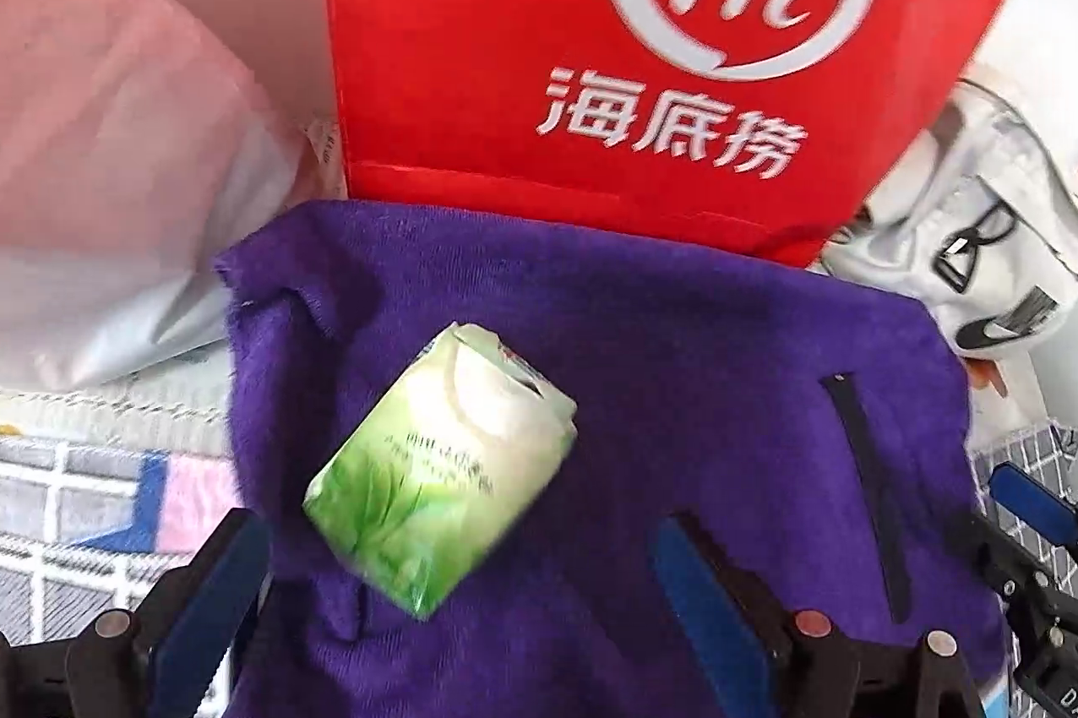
Ignore everything else; how wide is the small green tissue pack?
A. 0.05 metres B. 0.11 metres
A.
Which is the far one, the red paper bag seen at (683, 13) or the purple towel?
A. the red paper bag B. the purple towel
B.
From where this photo was taken, how far away is the small green tissue pack?
A. 0.30 metres B. 0.21 metres C. 0.11 metres D. 0.15 metres
D.
How big is the small green tissue pack along its longest side?
A. 0.28 metres B. 0.15 metres C. 0.08 metres D. 0.04 metres
C.
What's the as-the-crow-flies distance from the small green tissue pack seen at (468, 436) to the red paper bag seen at (683, 13)?
A. 0.30 metres B. 0.14 metres C. 0.03 metres D. 0.06 metres
B.
